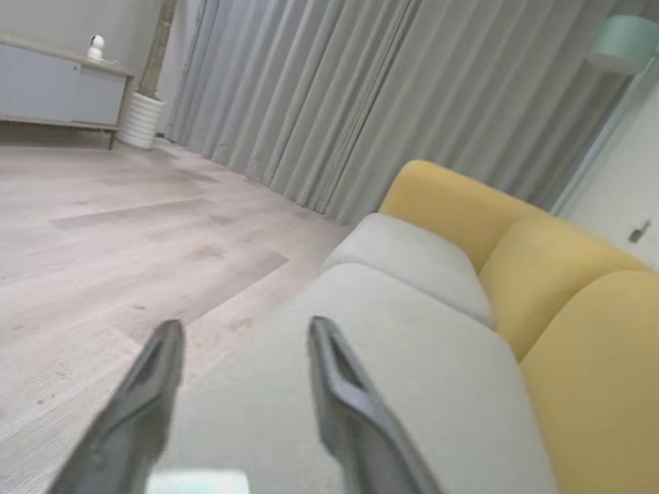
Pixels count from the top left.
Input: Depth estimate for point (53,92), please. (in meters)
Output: 2.05
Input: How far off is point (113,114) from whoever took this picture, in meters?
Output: 2.55
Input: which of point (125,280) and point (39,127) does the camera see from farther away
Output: point (39,127)
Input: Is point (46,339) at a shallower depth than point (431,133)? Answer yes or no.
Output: Yes
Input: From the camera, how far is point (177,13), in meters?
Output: 3.12
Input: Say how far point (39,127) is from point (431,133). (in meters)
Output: 2.59
